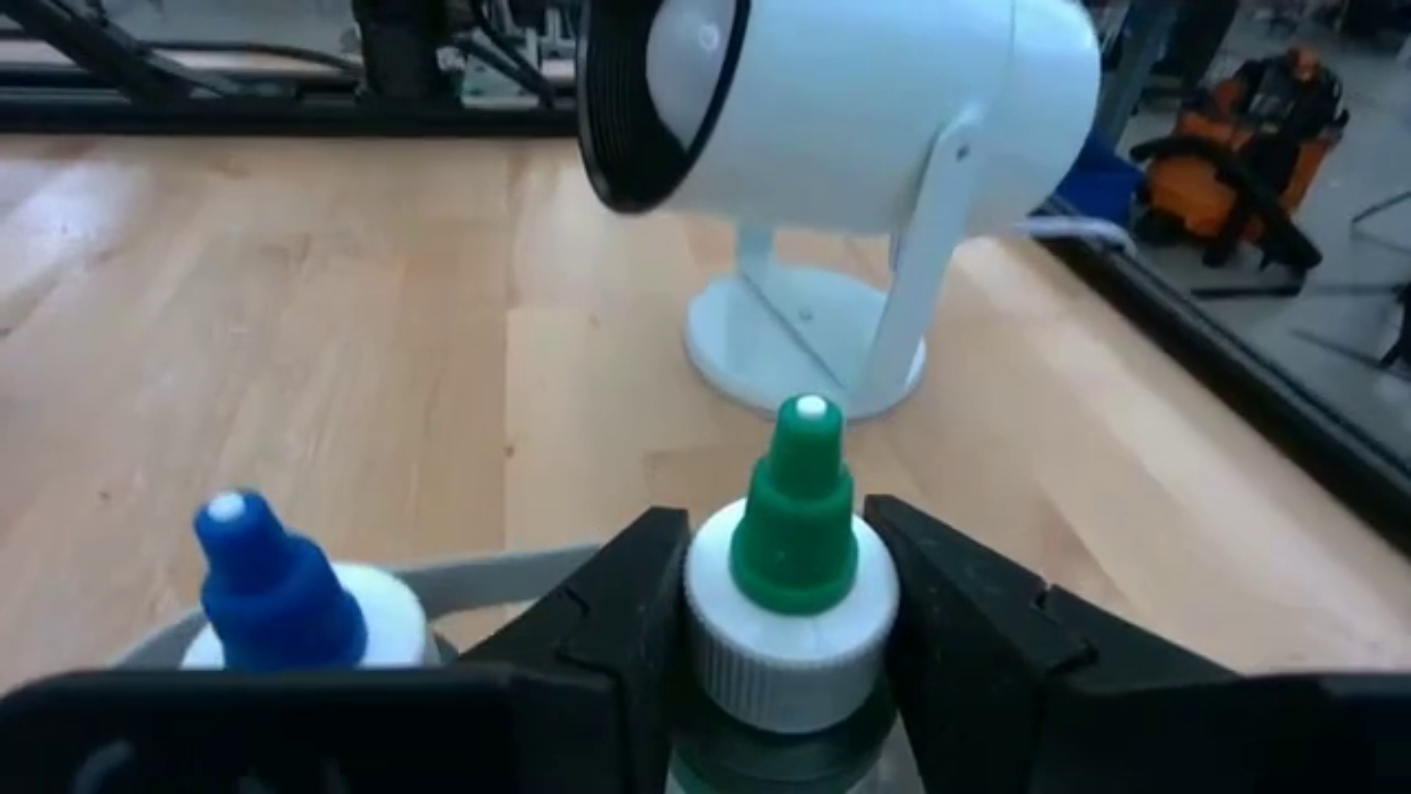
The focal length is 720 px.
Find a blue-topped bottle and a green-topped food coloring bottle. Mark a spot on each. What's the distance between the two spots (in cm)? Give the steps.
Blue-topped bottle: at (265, 585), depth ~ 7.1 cm
Green-topped food coloring bottle: at (790, 550), depth ~ 8.0 cm
Offset in the image plane ~ 5.4 cm
Depth offset = 8.0 - 7.1 = 0.9 cm
Straight-line distance = sqrt(offset in the image plane**2 + depth offset**2) = sqrt(5.4**2 + 0.9**2) = 5.5 cm
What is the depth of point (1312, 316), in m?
2.157
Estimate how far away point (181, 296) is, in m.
0.309
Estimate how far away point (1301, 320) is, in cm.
212.6
